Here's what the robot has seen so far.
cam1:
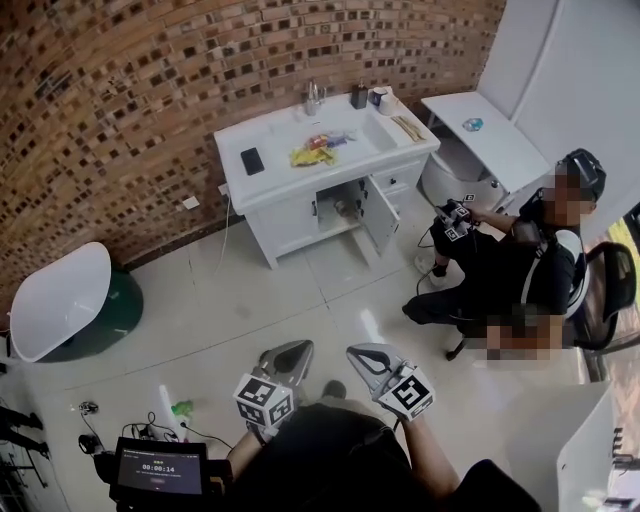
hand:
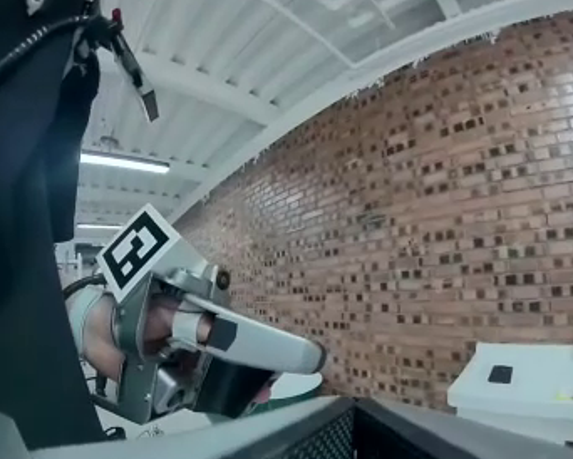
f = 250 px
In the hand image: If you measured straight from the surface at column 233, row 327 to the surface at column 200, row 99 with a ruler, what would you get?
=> It comes to 2.48 meters.
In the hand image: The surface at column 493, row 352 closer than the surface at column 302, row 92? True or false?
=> True
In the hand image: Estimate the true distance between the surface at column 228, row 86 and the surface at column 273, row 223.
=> Just about 1.27 meters.
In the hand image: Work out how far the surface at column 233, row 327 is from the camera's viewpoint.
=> About 0.17 meters from the camera.
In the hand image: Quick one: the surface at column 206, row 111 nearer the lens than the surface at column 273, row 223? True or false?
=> False
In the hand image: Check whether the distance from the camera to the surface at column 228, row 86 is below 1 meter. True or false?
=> False
